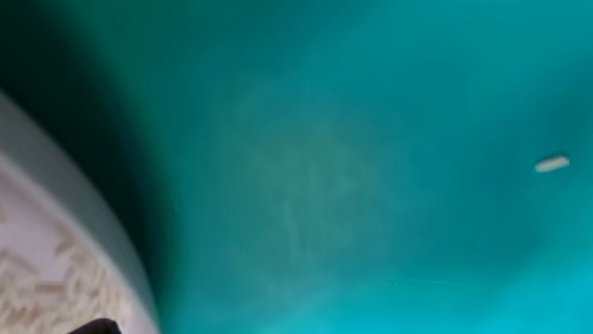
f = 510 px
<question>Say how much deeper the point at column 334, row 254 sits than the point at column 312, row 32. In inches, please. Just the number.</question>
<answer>1.3</answer>
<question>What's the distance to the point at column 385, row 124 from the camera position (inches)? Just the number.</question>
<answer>3.6</answer>
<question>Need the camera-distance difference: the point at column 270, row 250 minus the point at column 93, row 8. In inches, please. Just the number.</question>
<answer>1.2</answer>
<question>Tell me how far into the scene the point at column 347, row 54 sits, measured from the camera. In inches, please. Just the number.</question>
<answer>3.3</answer>
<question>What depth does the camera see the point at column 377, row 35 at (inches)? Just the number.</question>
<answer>3.2</answer>
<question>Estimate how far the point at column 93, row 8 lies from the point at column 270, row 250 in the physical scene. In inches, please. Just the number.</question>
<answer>2.3</answer>
